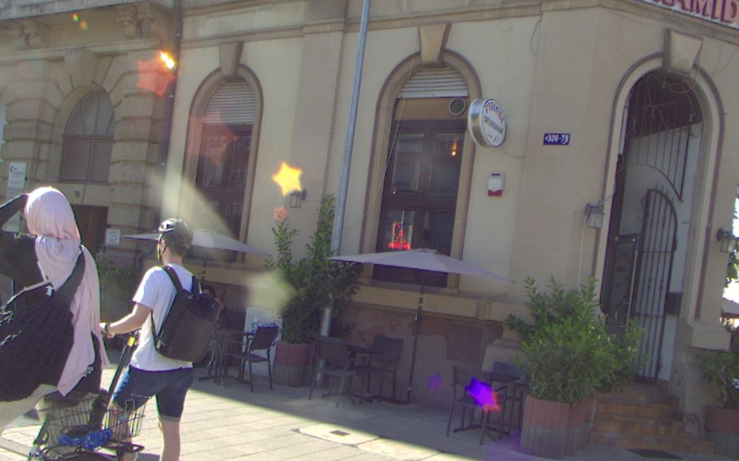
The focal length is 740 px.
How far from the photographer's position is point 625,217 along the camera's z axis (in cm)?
1206

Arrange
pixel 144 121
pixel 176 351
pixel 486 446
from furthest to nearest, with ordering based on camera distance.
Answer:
pixel 144 121
pixel 486 446
pixel 176 351

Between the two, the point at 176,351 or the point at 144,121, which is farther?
the point at 144,121

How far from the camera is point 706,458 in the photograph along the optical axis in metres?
9.56

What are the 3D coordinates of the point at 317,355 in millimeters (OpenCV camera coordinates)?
(-811, 1851, 11222)

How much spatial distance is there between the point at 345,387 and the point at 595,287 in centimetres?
410

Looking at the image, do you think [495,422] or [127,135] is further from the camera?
[127,135]

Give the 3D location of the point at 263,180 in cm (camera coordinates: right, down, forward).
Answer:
(-183, -82, 1279)

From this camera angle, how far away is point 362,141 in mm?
11850

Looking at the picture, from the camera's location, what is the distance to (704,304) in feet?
34.3

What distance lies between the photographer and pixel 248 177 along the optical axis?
1556 centimetres

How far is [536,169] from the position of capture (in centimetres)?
1020

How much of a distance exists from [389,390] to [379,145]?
367 cm

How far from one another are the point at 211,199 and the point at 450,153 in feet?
14.5

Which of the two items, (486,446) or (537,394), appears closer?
(486,446)

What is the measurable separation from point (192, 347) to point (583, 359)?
5.23 metres

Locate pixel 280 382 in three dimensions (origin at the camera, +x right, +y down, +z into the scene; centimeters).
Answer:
(-132, 217, 1078)

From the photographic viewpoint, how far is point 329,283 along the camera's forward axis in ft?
35.8

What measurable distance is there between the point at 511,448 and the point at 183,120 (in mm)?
8847

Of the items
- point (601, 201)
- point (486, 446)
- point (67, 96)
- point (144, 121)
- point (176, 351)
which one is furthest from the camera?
point (67, 96)

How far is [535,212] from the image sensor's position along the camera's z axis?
10112mm

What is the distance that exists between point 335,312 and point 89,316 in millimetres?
8113

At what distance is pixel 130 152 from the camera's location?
47.1ft
